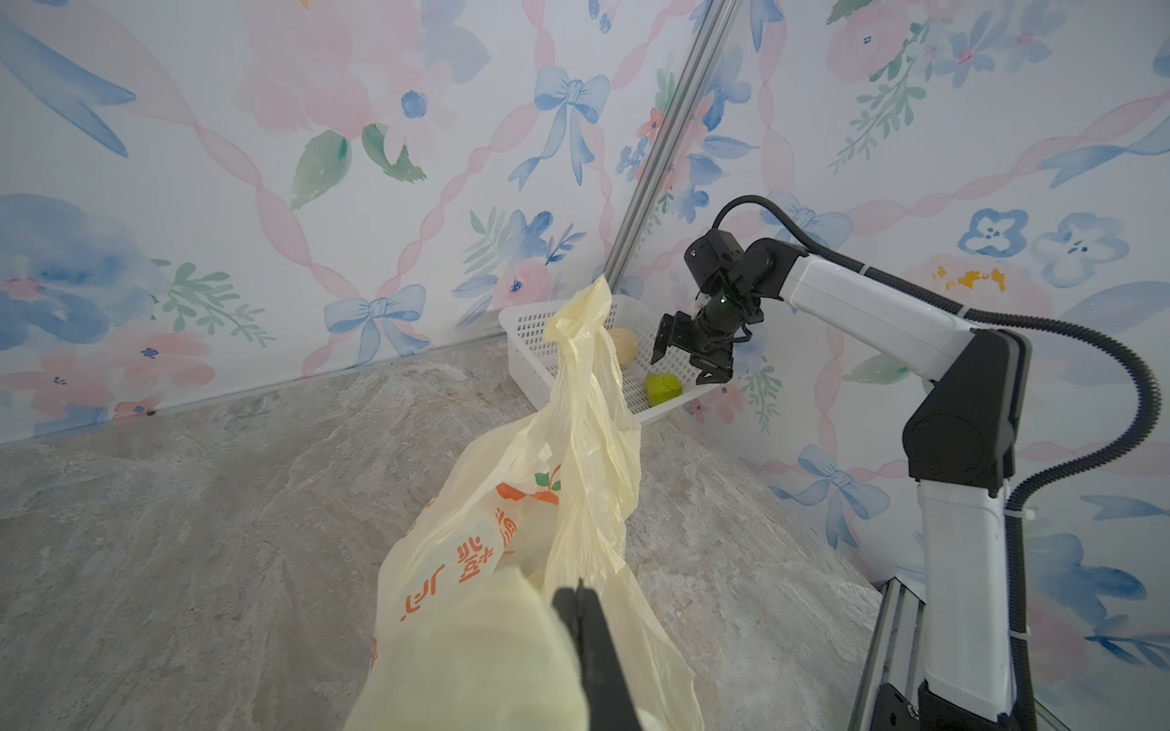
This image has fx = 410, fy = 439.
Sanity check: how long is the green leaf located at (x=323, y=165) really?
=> 8.3 cm, roughly.
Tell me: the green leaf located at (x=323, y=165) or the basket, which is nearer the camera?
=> That's the green leaf.
